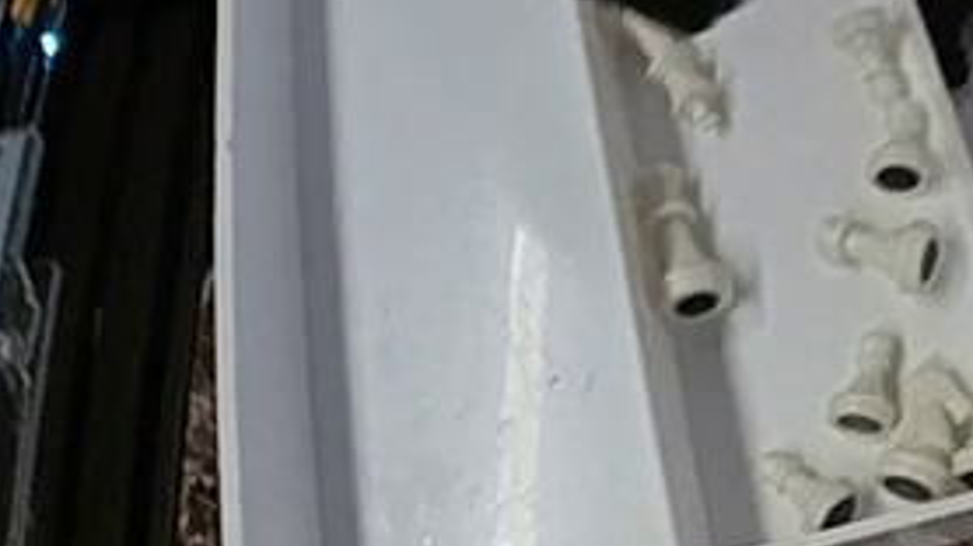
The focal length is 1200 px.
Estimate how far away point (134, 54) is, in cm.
39.3
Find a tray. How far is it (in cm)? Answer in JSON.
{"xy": [481, 446], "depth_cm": 29.4}
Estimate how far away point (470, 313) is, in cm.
31.0
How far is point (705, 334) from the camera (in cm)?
28.8
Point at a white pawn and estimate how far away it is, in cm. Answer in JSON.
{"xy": [894, 253], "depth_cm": 27.4}
